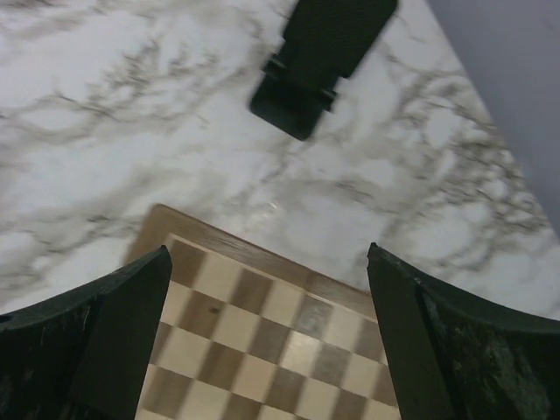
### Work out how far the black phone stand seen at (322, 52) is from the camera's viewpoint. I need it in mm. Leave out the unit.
271

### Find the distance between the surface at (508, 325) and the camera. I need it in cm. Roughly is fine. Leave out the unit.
6

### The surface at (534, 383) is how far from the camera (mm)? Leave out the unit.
55

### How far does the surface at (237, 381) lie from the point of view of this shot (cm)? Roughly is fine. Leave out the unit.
27

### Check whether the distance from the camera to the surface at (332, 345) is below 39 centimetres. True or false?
True

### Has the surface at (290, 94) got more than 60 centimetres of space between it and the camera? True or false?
False

